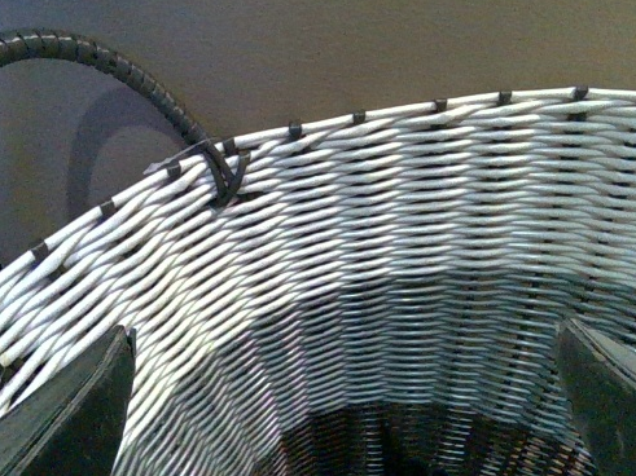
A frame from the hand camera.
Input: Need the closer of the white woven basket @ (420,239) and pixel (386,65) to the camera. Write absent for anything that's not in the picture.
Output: Pixel (386,65)
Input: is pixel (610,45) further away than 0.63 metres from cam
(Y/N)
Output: N
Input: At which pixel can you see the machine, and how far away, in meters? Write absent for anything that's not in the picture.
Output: absent
